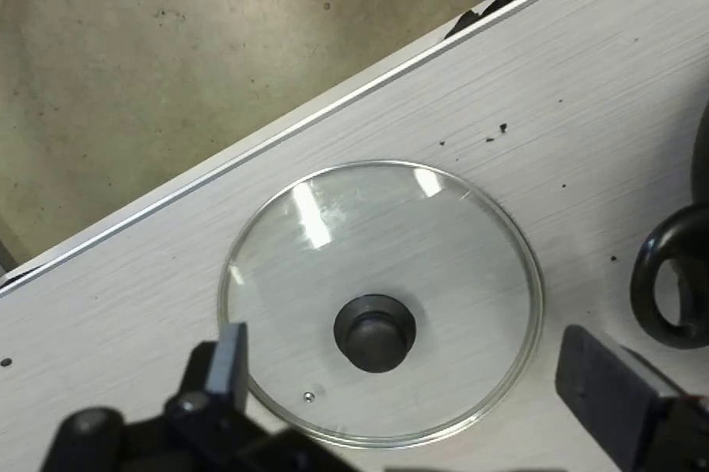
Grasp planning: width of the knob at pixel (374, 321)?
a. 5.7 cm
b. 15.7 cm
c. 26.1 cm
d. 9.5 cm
a

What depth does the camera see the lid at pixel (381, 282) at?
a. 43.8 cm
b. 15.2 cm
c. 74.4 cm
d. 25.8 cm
a

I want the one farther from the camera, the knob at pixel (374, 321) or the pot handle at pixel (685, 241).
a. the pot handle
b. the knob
b

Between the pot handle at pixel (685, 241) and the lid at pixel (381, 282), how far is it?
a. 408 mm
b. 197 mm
b

